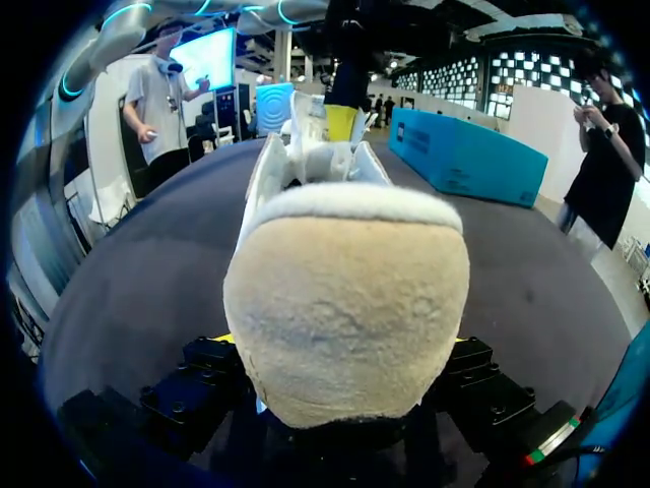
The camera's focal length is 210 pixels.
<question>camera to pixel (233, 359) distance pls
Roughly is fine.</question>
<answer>65 millimetres</answer>
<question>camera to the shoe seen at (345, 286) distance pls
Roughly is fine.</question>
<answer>47 millimetres</answer>
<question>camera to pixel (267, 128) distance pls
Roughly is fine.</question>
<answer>2767 millimetres</answer>
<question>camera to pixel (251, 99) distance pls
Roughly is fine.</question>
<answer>3699 millimetres</answer>
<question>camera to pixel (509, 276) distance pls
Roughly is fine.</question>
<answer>181 millimetres</answer>
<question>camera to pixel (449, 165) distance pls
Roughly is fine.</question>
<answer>309 millimetres</answer>
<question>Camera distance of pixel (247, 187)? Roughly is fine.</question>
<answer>331 millimetres</answer>
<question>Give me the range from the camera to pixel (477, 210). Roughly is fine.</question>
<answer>300 millimetres</answer>
